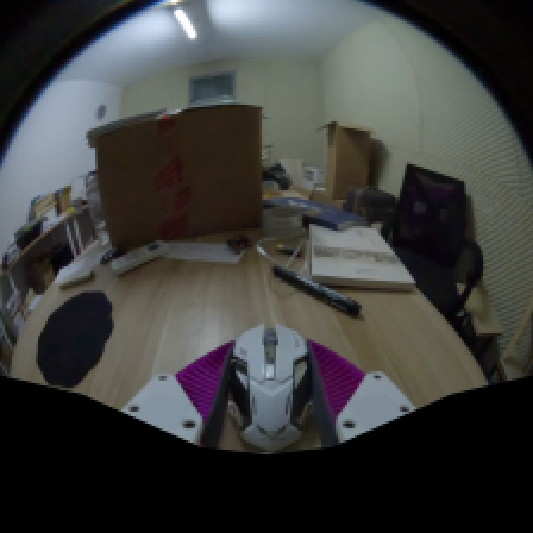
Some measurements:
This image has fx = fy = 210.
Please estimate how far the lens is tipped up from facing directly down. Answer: Around 59°
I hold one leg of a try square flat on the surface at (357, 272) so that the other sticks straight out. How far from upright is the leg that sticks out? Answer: Around 1°
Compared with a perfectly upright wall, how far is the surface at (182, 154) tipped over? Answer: Around 1°
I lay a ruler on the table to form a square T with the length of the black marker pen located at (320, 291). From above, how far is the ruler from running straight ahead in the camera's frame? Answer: Around 45°
